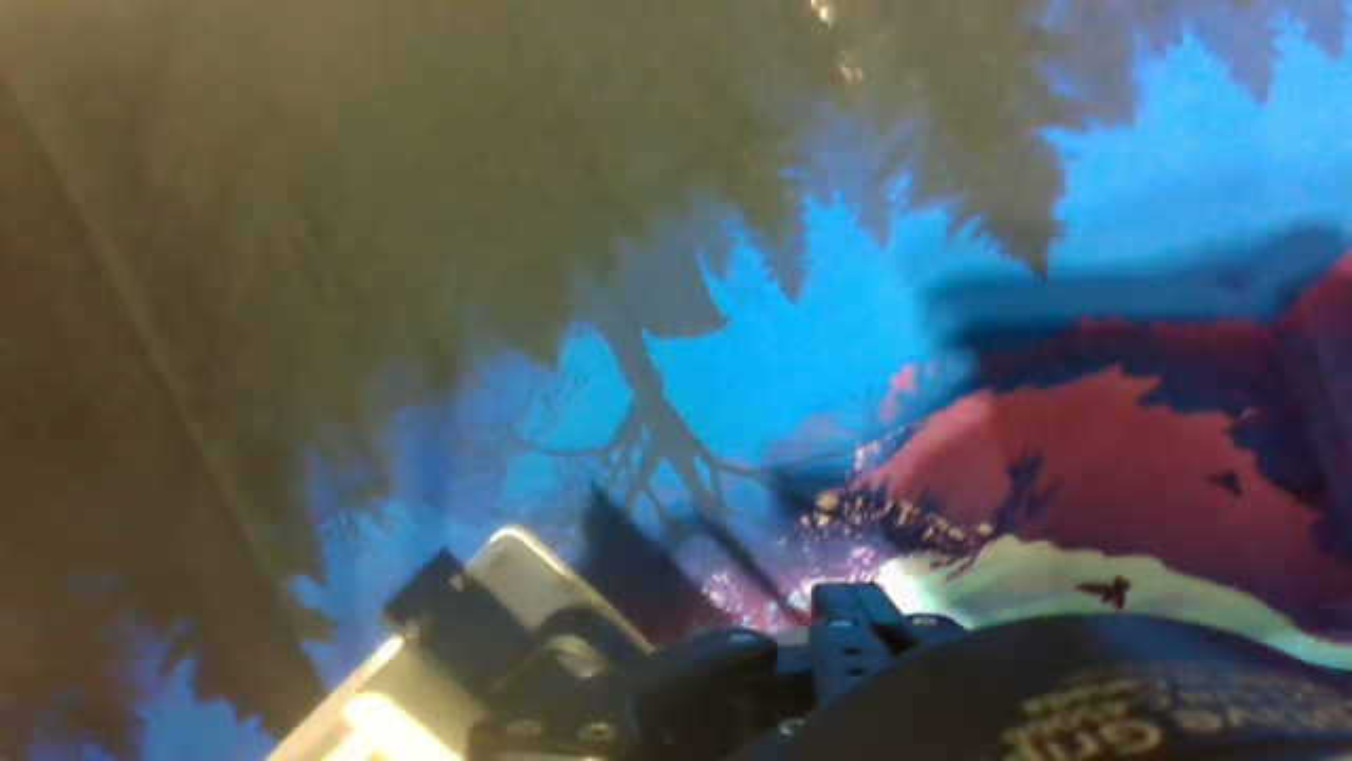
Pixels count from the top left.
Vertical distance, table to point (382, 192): 0.0 centimeters
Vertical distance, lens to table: 37.0 centimeters
